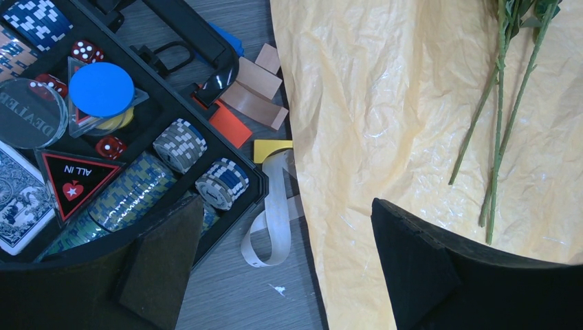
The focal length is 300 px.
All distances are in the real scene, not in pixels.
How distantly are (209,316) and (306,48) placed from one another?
1.004 feet

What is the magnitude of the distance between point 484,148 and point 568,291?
1.258 ft

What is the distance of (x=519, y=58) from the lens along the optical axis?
38.0cm

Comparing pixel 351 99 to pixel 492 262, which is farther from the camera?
pixel 351 99

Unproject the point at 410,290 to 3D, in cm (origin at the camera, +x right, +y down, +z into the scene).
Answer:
(4.1, 4.3, 10.2)

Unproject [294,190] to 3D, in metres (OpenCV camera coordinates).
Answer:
(0.004, 0.028, 0.338)

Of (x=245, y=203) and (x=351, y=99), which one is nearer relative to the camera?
(x=245, y=203)

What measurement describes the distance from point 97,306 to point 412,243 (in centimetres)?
9.2

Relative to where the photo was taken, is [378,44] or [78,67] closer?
[78,67]

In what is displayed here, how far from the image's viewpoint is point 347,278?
33.1 centimetres

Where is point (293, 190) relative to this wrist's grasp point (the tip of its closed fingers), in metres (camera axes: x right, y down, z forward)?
(0.006, 0.010, 0.189)

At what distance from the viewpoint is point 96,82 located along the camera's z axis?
0.832 feet

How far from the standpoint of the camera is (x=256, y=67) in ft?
1.017

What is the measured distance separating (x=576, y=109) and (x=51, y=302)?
54.8 centimetres

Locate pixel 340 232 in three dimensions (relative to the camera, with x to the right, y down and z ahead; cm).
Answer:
(5.5, 7.4, 33.1)

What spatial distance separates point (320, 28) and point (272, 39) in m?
0.061

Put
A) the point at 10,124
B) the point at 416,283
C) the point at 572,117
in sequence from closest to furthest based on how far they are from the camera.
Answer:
the point at 416,283, the point at 10,124, the point at 572,117

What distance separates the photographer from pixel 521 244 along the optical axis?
0.380 m

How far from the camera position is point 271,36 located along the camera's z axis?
0.338 meters

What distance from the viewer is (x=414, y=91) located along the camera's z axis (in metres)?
0.337

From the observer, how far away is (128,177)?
0.250m

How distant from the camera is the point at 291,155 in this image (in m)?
0.329

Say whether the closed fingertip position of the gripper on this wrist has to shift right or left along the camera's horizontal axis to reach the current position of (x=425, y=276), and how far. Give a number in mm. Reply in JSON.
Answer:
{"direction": "right", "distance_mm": 44}

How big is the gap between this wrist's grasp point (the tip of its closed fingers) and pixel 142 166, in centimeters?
16.2

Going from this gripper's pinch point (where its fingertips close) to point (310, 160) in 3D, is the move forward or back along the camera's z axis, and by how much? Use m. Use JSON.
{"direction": "forward", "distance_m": 0.160}

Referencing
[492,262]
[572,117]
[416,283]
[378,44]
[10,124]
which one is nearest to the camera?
[492,262]

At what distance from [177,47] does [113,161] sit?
0.470 feet
